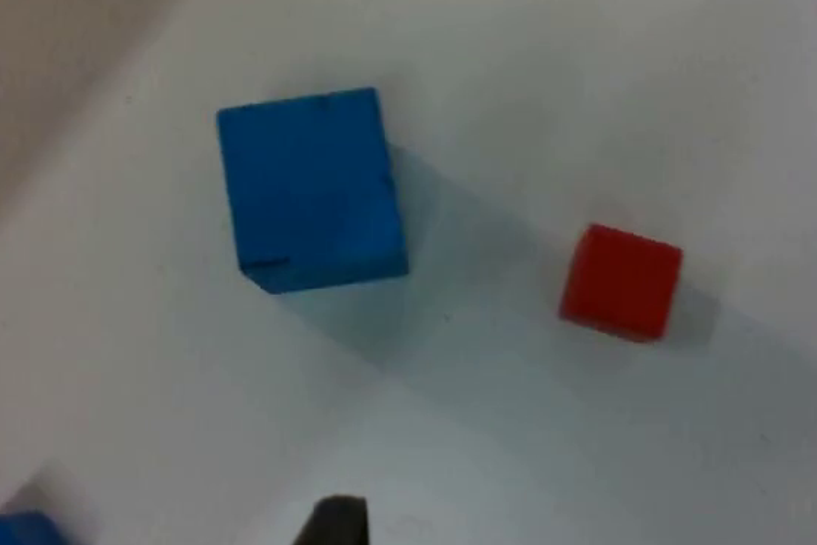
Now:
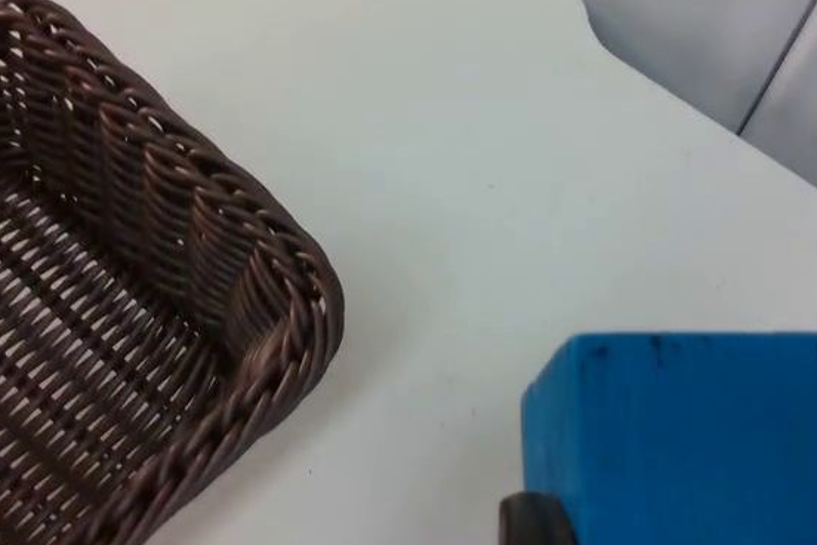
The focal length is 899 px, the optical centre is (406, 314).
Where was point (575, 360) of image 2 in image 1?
moved
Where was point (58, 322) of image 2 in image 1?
out of view
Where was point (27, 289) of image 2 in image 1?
out of view
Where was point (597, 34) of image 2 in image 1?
out of view
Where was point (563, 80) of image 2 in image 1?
out of view
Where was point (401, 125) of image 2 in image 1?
out of view
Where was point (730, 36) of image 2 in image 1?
out of view
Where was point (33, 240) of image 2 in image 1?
out of view
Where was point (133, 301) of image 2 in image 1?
out of view
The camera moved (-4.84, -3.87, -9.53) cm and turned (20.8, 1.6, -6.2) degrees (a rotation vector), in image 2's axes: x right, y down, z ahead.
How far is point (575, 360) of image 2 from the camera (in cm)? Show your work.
Match in image 1: it moved, so can't triangulate
Estimated depth ≈ 11.2 cm
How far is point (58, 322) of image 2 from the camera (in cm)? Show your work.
Match in image 1: out of view, so can't triangulate
Estimated depth ≈ 44.2 cm
